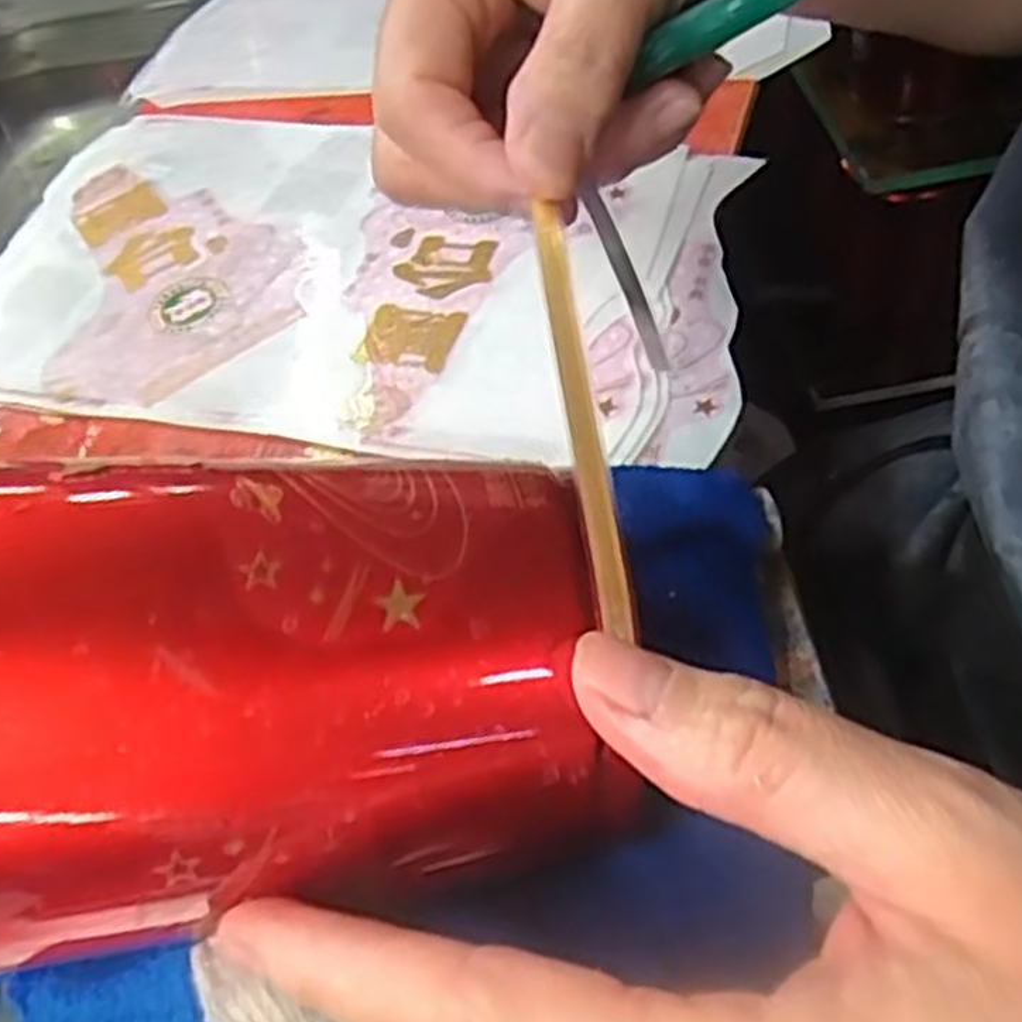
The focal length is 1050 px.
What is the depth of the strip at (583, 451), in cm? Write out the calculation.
Edges: (544, 203), (621, 640)
Physical size ≈ 8.2 cm
Size in pixels = √((621 - 544)² + (640 - 203)²) = 444 px
Distance from the camera = focal length · physical size / size in pixels = 1050 · 8.2 / 444 = 19.4 cm
